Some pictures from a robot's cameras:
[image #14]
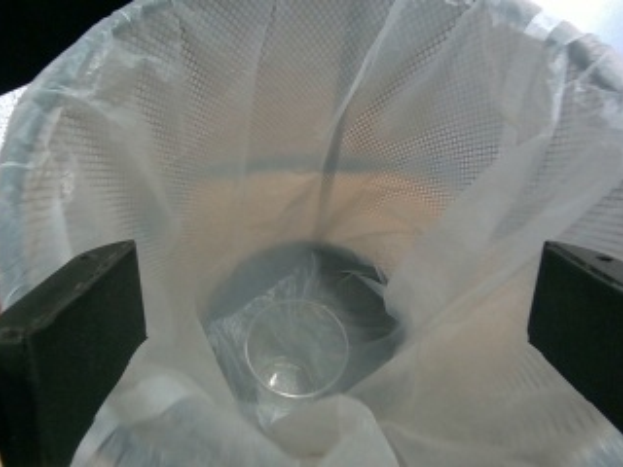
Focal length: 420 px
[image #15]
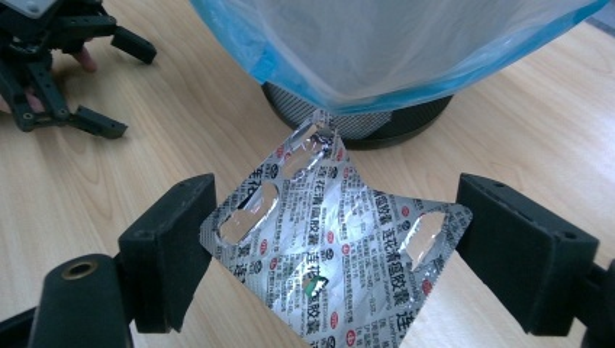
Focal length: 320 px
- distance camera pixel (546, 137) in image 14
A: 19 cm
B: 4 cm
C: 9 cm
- A: 19 cm
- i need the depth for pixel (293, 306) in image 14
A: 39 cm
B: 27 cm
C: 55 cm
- A: 39 cm
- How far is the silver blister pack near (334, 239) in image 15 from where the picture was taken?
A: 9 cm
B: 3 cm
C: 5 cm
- A: 9 cm
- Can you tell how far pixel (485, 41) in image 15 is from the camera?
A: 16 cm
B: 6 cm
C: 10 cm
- A: 16 cm
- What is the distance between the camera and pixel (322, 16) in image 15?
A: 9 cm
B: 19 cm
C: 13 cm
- C: 13 cm
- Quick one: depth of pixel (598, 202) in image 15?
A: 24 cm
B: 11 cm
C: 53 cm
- A: 24 cm
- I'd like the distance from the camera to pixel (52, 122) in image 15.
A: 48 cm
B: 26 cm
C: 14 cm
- B: 26 cm
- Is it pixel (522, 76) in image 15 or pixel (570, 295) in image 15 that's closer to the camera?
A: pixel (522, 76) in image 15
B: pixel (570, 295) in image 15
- B: pixel (570, 295) in image 15
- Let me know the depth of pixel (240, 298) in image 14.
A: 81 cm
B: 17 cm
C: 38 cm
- C: 38 cm
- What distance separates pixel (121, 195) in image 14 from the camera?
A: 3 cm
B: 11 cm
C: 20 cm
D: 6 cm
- C: 20 cm
